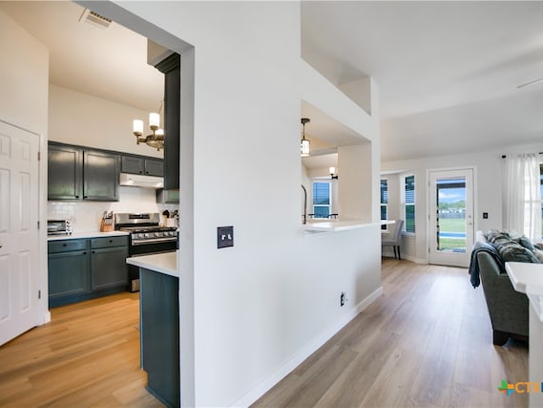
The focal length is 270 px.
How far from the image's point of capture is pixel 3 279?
2.67m

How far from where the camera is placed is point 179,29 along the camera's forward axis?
142 centimetres

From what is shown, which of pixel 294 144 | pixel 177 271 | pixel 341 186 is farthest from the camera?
pixel 341 186

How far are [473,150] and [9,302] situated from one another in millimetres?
7642

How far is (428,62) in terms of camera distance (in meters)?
3.31

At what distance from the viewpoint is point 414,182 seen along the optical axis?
255 inches

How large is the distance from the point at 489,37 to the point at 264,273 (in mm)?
3336

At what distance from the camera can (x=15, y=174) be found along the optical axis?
9.24ft

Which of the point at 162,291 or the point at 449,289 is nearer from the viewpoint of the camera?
the point at 162,291

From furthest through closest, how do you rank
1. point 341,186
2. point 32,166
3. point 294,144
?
point 341,186, point 32,166, point 294,144

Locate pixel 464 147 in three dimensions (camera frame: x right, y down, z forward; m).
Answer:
(3.97, -1.16, 5.62)

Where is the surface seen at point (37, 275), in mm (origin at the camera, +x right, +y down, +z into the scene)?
(-2605, 799, 3091)

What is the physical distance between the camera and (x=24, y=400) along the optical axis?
1867 mm

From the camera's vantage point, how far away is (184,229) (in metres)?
1.50

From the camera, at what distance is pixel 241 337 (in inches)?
69.4

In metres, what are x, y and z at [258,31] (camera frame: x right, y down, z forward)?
(-0.09, -1.21, 1.93)

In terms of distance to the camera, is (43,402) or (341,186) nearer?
(43,402)

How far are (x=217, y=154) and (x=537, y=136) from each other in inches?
243

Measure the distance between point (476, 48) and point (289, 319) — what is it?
3505 millimetres

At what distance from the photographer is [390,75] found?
11.8ft

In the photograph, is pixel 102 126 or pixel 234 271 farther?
pixel 102 126

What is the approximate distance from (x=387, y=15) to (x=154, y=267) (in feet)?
9.43

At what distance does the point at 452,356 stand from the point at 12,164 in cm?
450
